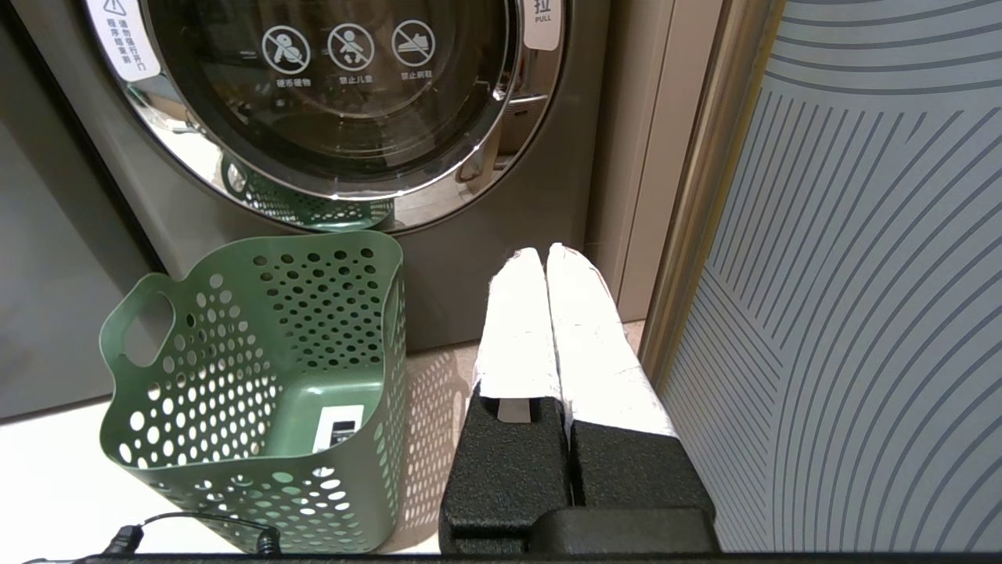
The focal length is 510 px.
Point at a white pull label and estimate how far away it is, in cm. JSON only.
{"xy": [123, 40], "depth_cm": 53.9}
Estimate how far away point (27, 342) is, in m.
0.767
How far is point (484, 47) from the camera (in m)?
0.639
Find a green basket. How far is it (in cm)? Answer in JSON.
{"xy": [283, 347], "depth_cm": 84.1}
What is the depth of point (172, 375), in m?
0.611
